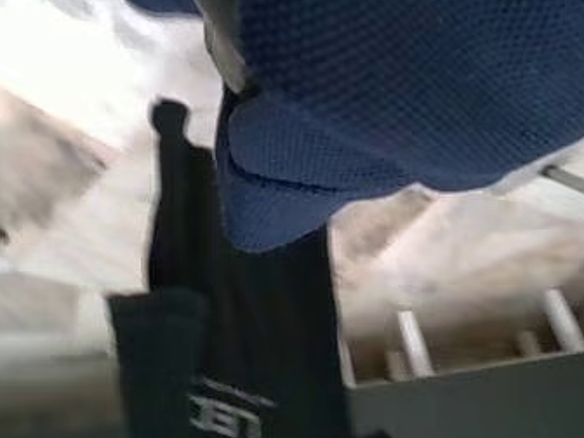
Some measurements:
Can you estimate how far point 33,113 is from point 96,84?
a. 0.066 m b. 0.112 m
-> b.
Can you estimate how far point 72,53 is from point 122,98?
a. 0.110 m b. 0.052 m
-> a.
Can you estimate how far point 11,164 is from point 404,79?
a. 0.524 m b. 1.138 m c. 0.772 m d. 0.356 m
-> b.
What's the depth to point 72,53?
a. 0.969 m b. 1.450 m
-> a.
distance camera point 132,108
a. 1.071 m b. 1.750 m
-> a.
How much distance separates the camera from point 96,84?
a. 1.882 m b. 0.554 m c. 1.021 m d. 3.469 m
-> c.
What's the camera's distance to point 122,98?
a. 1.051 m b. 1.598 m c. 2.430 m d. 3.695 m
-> a.
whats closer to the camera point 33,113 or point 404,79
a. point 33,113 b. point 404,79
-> b.
